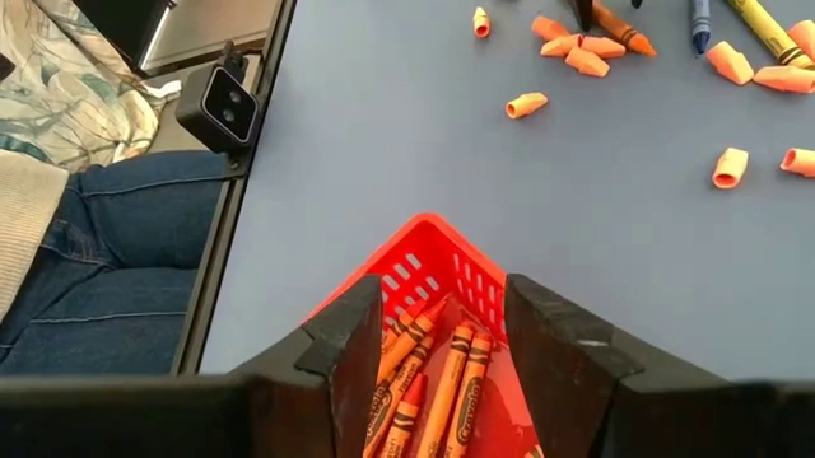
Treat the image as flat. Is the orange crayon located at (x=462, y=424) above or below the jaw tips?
below
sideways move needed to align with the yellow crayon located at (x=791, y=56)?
right: 18.5 cm
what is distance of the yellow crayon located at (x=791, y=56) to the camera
20.9 cm
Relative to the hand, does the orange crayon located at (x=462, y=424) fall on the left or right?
right
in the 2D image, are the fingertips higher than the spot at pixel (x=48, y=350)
yes
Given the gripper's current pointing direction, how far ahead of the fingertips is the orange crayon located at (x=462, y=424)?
4.2 cm
